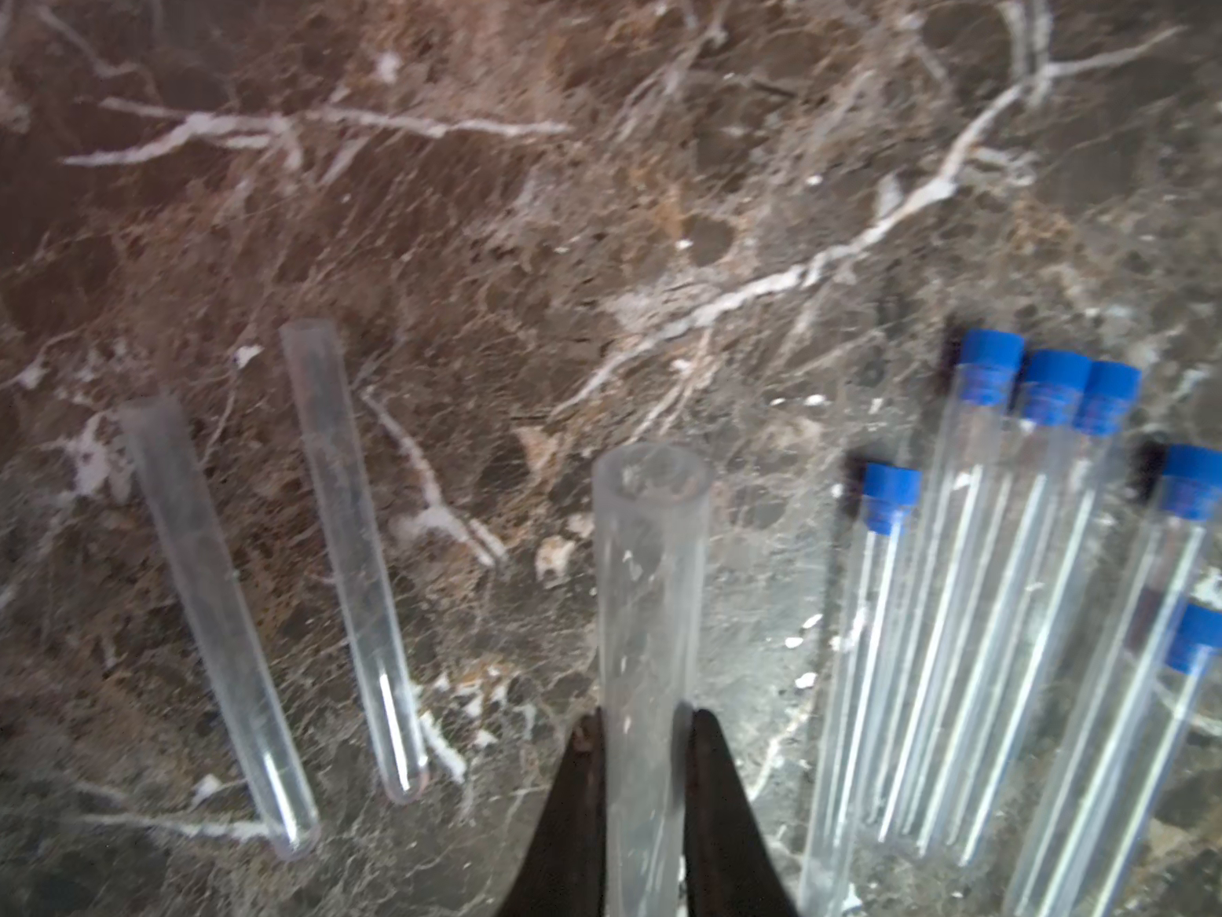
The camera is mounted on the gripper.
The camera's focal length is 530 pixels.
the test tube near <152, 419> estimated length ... 15.6 centimeters
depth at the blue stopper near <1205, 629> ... 16.2 centimeters
